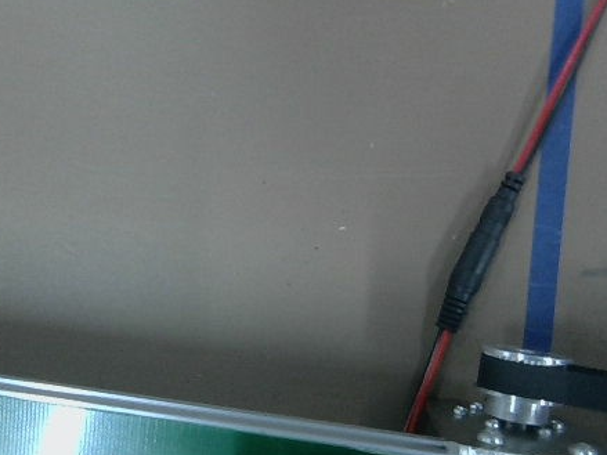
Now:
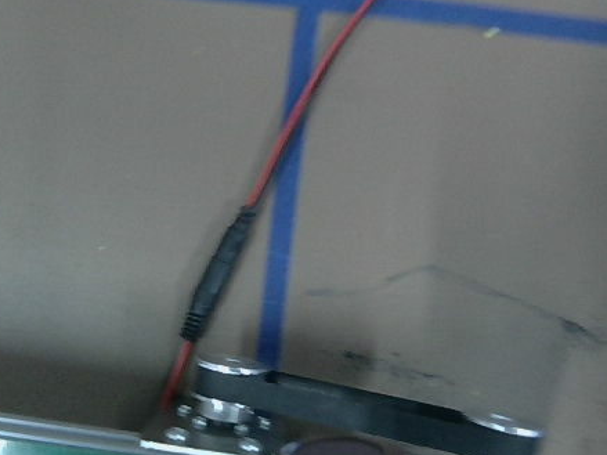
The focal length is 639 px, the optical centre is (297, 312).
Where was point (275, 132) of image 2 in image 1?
[544, 85]
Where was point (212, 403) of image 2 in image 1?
[508, 400]
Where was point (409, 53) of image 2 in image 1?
out of view
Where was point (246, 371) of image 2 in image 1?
[549, 361]
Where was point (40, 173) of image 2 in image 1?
[275, 146]
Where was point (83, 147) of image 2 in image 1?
[322, 114]
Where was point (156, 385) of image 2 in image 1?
[405, 383]
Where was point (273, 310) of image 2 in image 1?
[541, 294]
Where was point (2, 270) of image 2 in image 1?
[232, 255]
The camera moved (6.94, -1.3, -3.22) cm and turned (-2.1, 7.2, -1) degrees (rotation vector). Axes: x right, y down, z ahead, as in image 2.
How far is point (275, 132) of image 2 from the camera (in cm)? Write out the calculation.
Same point in image 1: (544, 85)
Lens distortion: small
Without the rotation = (544, 85) rotated by (2.1, -7.2, 1) degrees = (462, 71)
Shift in x = 462 − 275 = 187 px
Pixels from centre = 462 − 297 = 165 px
Depth = (focal length × move right − pixels from centre × move ahead) / shift = (639 × 6.94 − 165 × (-3.22)) / 187 = (4434.66 − (-531.3)) / 187 = 4965.96 / 187 = 26.6 cm
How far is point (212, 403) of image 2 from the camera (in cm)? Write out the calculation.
Same point in image 1: (508, 400)
Lens distortion: small
Without the rotation = (508, 400) rotated by (2.1, -7.2, 1) degrees = (420, 377)
Shift in x = 420 − 212 = 208 px
Pixels from centre = 420 − 297 = 123 px
Depth = (focal length × move right − pixels from centre × move ahead) / shift = (639 × 6.94 − 123 × (-3.22)) / 208 = (4434.66 − (-396.06)) / 208 = 4830.72 / 208 = 23.2 cm
